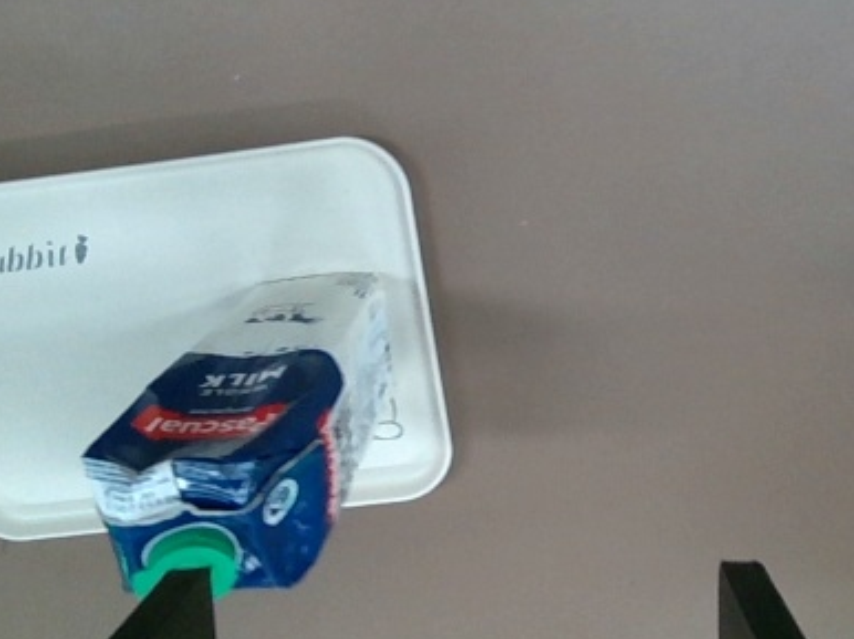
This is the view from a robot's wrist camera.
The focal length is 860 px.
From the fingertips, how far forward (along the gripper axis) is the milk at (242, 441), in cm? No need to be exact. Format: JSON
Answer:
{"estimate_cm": 15}
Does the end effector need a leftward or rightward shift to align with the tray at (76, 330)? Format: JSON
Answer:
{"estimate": "left"}
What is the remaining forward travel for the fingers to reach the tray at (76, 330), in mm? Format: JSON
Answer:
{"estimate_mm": 329}
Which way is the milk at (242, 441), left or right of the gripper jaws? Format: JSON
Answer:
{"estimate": "left"}
